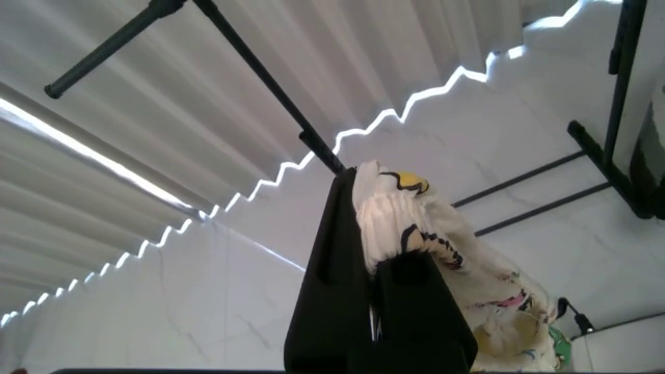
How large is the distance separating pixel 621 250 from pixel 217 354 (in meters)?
1.543

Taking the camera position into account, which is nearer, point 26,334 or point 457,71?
point 457,71

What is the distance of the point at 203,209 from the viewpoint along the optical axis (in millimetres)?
1878

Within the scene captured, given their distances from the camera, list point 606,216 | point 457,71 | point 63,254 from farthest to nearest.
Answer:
point 63,254 → point 457,71 → point 606,216

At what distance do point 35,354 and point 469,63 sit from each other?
9.854 ft

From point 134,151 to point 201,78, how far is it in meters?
0.482

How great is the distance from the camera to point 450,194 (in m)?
1.338

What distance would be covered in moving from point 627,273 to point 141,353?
2043 millimetres

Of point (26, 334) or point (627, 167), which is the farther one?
point (26, 334)

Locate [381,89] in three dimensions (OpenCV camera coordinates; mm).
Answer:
(222, -439, 1490)

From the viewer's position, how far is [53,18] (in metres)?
1.014

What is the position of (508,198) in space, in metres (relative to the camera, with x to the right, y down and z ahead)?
(0.644, 0.034, 1.229)

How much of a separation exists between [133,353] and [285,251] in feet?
3.248

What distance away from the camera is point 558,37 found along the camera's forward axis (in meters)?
1.415

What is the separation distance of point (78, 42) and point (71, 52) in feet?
0.168

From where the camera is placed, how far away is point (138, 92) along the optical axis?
1.258 meters

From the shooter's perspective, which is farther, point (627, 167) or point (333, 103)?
point (333, 103)

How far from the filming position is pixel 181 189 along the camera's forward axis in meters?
1.719

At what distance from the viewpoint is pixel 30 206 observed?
62.65 inches

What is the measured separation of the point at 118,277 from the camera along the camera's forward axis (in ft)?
6.757

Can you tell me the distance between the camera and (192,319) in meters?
1.648

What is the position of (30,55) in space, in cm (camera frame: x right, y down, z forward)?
(-97.2, -43.4, 108.0)

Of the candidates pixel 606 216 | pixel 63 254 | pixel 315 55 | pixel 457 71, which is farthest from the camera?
pixel 63 254
